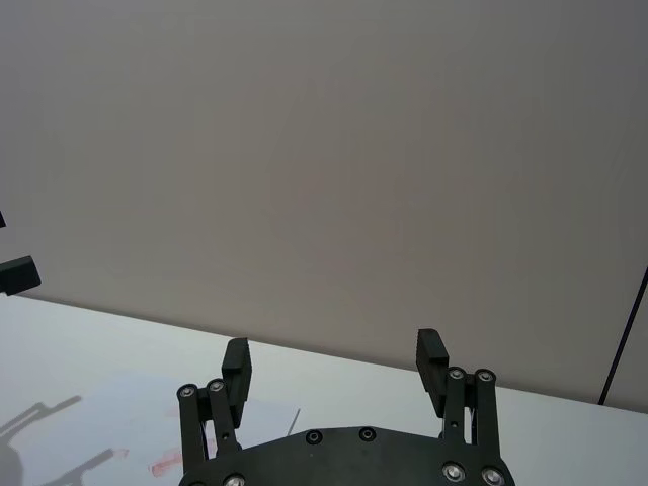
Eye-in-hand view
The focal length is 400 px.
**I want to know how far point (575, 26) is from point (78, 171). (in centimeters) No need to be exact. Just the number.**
53

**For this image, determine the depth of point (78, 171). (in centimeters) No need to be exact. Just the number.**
47

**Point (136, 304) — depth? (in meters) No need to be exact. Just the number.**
0.52

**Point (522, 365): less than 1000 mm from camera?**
Yes.

